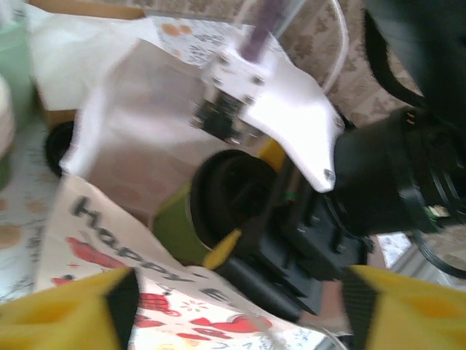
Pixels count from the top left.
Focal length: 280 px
### How far laterally do the gripper fingers have to travel to be aligned with the green cup located at [15, 55] (centimeters)? No need to be exact. Return JSON. Positive means right.
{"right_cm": -23}

### how much further forward from the fingertips to the green cup located at [15, 55]
Report lengths in centimeters. No need to be exact. Return JSON.
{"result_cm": 24}

